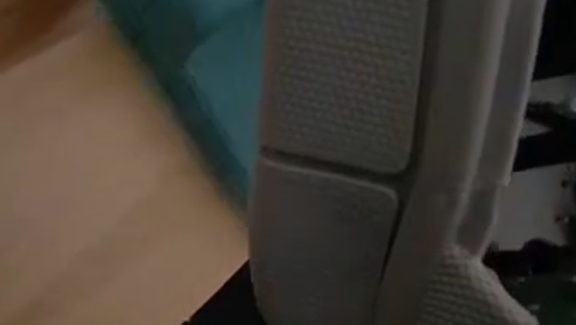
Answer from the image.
Input: Between the spot at (x=305, y=294) and the spot at (x=191, y=74), which is at greater depth?
Output: spot at (x=191, y=74)
Input: What depth would a depth sensor at the camera report for the spot at (x=93, y=183)? Answer in cm. Just the number.
Output: 24.9
Input: the spot at (x=91, y=306) vs the spot at (x=332, y=277), which is further away
Output: spot at (x=91, y=306)
Input: How far apart, point to point, are the spot at (x=191, y=74) and the spot at (x=189, y=102)? Answer in cm. Just the number.
Output: 1.5
Input: Say which is more distant from the camera: the spot at (x=471, y=138) or the spot at (x=189, y=102).
Output: spot at (x=189, y=102)
Input: How far from the spot at (x=471, y=138) is the spot at (x=332, y=277)? Answer in cm. Just the number.
Output: 2.5
